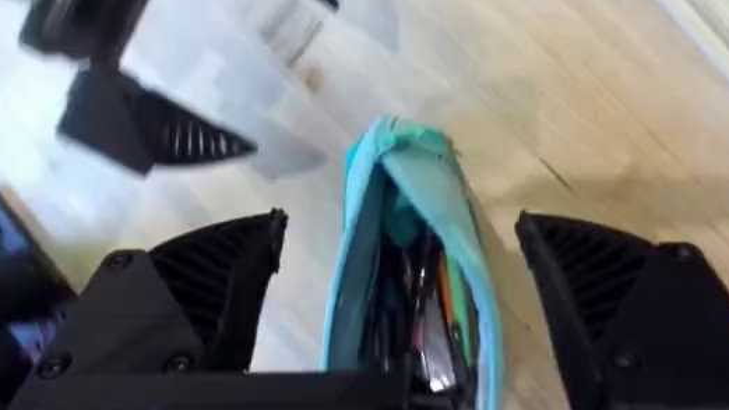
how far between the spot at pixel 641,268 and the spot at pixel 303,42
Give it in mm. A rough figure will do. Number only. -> 349
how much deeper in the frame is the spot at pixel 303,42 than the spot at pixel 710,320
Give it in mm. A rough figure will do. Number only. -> 307
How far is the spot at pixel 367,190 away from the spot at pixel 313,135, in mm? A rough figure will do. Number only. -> 121
